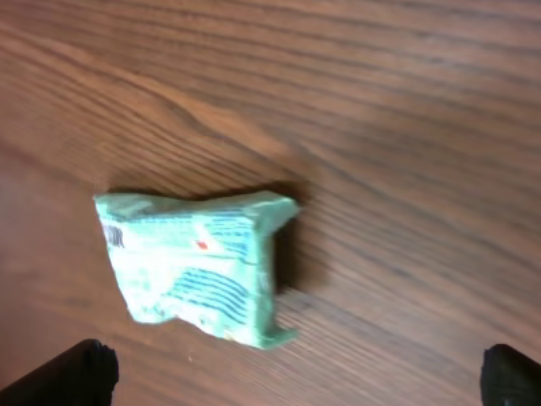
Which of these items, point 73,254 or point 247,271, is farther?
point 73,254

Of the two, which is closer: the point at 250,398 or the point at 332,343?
the point at 332,343

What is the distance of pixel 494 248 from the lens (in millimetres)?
169

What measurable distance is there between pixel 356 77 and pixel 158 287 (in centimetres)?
14.2

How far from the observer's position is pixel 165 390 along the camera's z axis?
0.303 m

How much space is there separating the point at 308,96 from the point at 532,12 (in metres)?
0.086

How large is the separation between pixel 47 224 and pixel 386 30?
0.244 meters

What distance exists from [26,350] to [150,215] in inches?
9.24

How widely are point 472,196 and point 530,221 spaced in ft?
0.077

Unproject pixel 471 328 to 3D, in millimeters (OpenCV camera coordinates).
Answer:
(89, 55, 185)

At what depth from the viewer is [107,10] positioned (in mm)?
215

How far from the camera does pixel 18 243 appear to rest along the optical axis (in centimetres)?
31.9

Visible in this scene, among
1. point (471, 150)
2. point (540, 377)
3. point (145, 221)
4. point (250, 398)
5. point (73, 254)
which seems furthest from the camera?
point (73, 254)

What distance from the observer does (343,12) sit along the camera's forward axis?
16.5cm

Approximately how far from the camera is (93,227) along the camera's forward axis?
0.276 meters

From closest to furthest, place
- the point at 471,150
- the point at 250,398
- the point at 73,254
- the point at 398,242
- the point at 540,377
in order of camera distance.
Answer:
the point at 540,377 < the point at 471,150 < the point at 398,242 < the point at 250,398 < the point at 73,254

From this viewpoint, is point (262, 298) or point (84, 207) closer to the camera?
point (262, 298)

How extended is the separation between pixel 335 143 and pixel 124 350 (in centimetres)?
21.6

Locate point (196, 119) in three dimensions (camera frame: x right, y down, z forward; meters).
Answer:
(-0.035, -0.040, 0.213)

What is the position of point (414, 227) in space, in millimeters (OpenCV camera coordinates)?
(62, 10, 181)

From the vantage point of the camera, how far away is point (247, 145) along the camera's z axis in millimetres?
205

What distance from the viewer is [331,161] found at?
0.189 m

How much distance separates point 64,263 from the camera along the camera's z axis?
30.3cm
